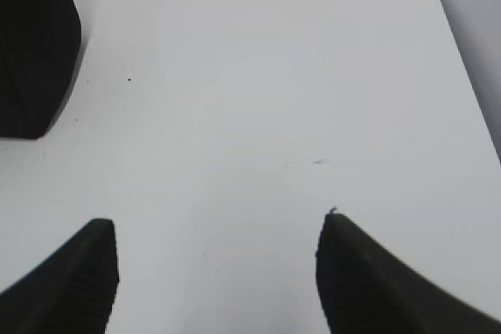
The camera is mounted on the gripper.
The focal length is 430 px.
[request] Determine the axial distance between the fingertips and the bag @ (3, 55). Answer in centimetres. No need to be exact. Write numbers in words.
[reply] twenty-seven centimetres
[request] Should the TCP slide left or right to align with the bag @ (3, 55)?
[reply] left
